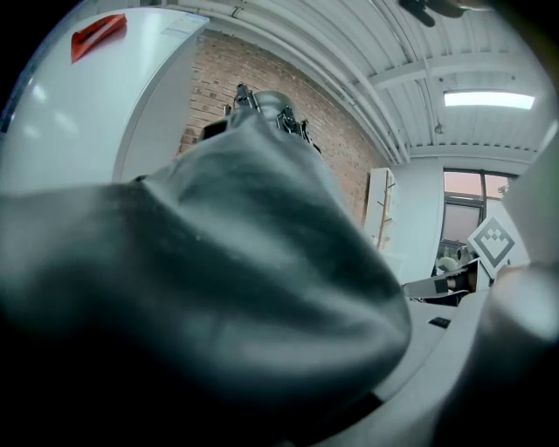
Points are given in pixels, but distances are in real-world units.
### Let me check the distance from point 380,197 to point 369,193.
roughly 16cm

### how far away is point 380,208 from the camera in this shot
roughly 150cm

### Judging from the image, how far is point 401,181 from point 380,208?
roughly 144cm

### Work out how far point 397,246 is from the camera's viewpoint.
roughly 205cm

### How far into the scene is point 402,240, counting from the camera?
roughly 200cm

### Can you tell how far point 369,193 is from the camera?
roughly 162cm

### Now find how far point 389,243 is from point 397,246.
roughly 43cm

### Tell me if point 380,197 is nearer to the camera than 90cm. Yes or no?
no

